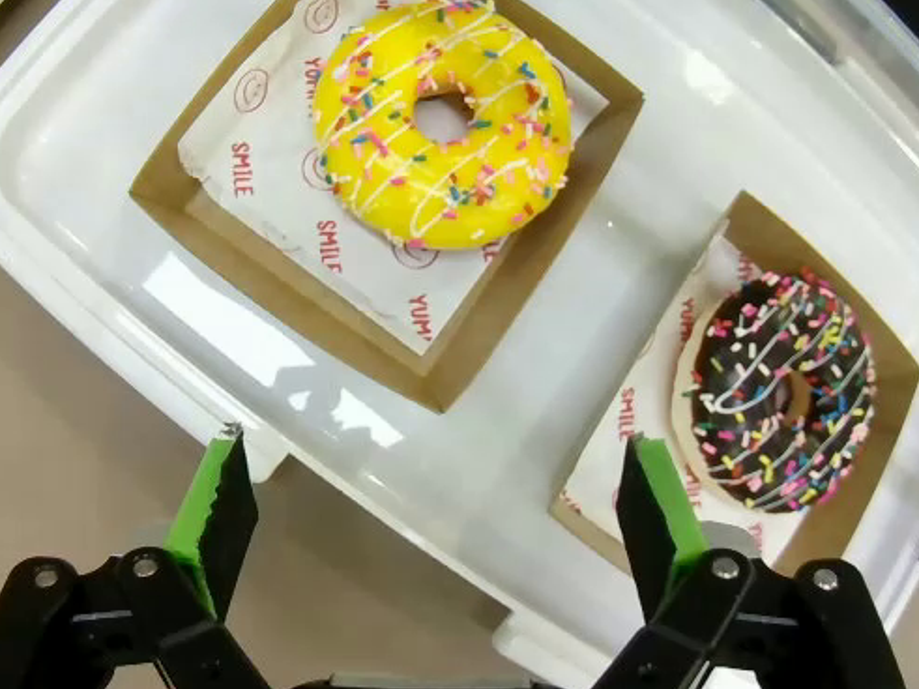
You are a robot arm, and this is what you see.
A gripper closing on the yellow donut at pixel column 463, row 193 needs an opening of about 9.1 cm.
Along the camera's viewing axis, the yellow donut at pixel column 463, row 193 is 22.4 cm out.
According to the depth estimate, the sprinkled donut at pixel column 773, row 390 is 22.0 cm from the camera.
